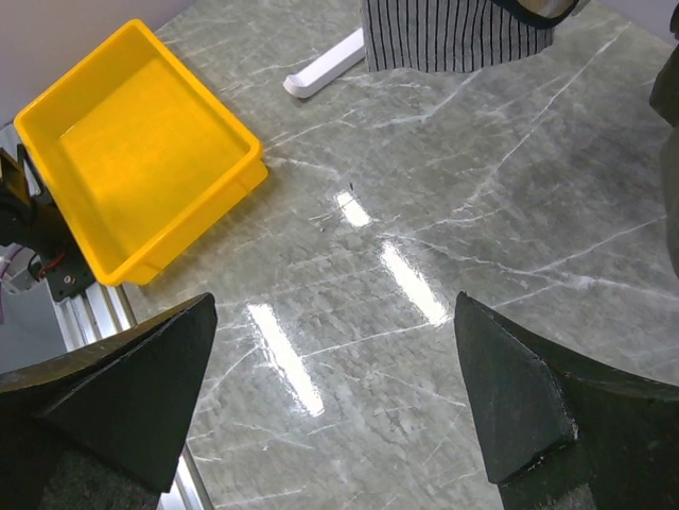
Say which is more distant from the camera: point (x=59, y=152) or point (x=244, y=151). -> point (x=59, y=152)
Please determine how far apart point (x=244, y=151) and point (x=490, y=269) are. Measure in cm. -> 35.3 centimetres
Guess how far point (x=37, y=396) is from the lens. Measure in cm. -> 6.6 centimetres
What's the camera depth reading for point (x=602, y=400), in cm? -> 6.3 centimetres
